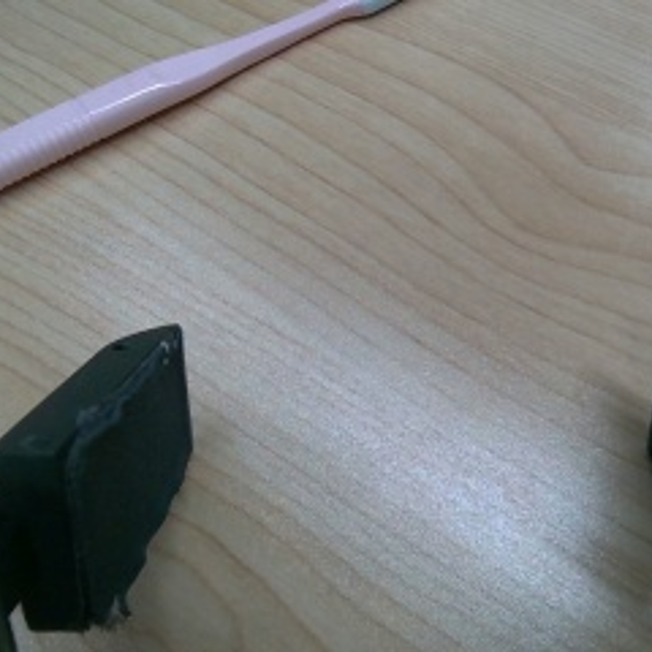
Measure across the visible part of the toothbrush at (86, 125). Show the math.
True size ≈ 1.1 cm
Opposite edges: (73, 98), (94, 142)
Size in pixels = √((94 - 73)² + (142 - 98)²) = 49 px
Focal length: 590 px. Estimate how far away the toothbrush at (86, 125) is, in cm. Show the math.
Distance = focal length × true size / size in pixels = 590 × 1.1 / 49 = 13.2 cm
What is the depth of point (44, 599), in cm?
6.2
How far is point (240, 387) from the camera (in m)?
0.11
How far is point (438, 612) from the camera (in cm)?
9.1
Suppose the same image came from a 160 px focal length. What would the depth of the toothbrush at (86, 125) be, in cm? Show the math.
Distance = focal length × true size / size in pixels = 160 × 1.1 / 49 = 3.6 cm
